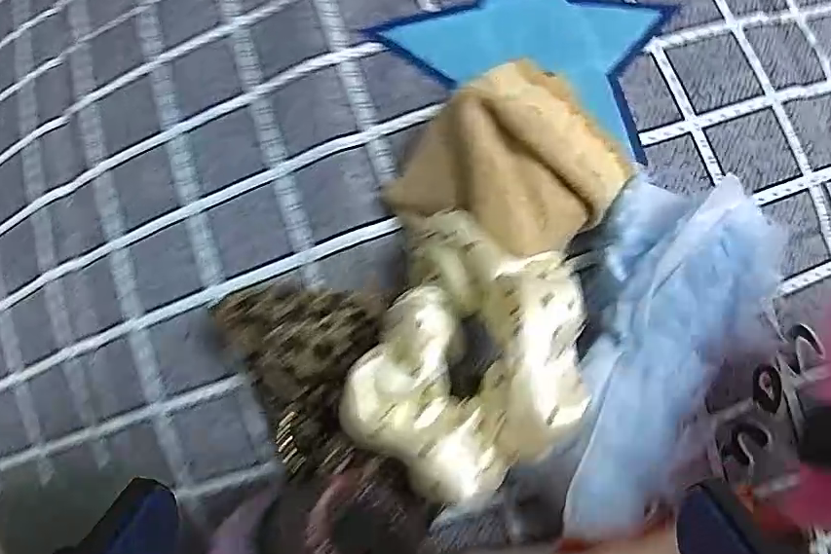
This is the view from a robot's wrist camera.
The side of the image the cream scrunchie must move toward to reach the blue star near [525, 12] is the right.
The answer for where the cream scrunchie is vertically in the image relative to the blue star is down.
